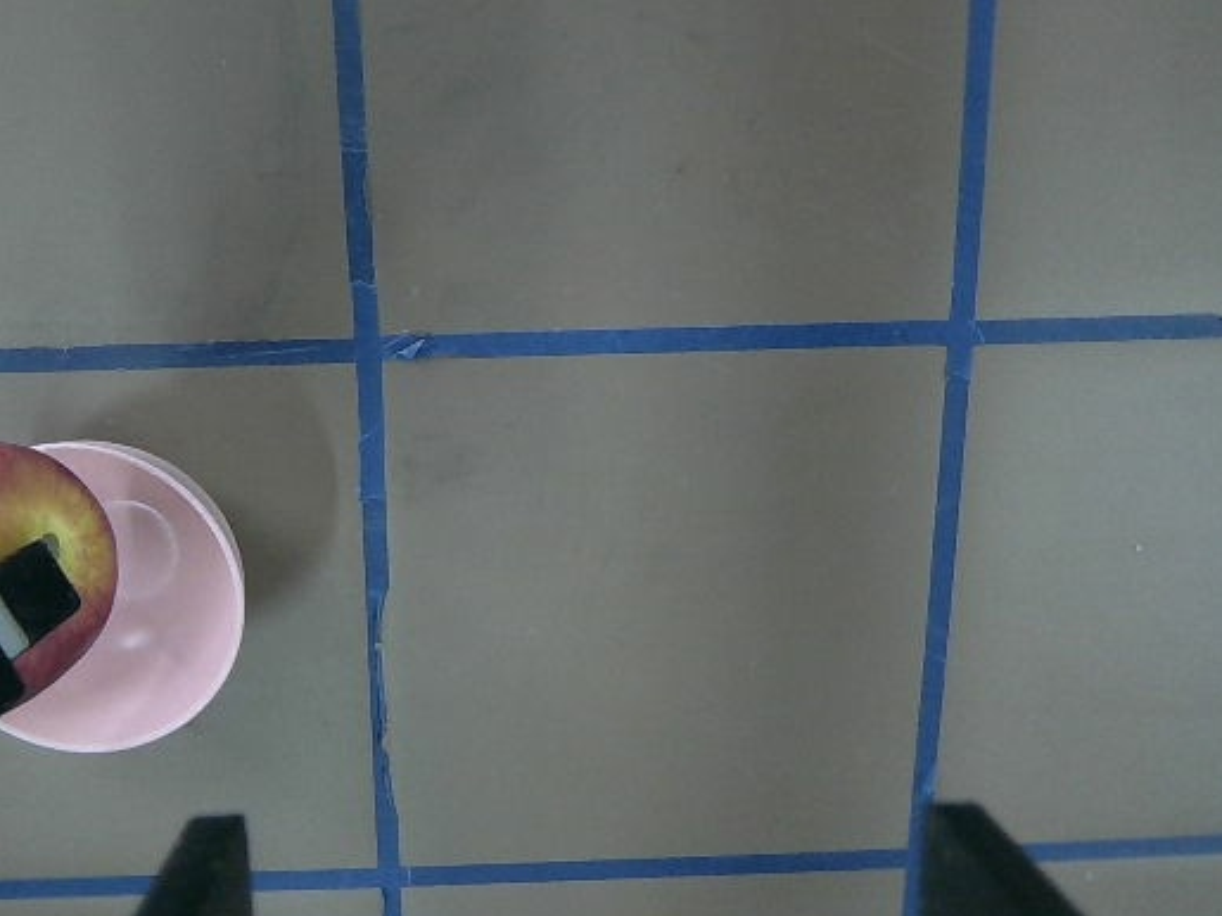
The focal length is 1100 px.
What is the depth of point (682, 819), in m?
0.483
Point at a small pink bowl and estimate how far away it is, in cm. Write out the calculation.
Pixel: (162, 658)
Endpoints: (108, 751), (151, 456)
Apparent size = sqrt((151 - 108)^2 + (751 - 456)^2) = 298 px
Real size: about 11.6 cm
Distance = focal length * real size / apparent size = 1100 * 11.6 / 298 = 42.8 cm
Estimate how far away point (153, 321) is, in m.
0.428
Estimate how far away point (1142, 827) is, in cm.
48.9
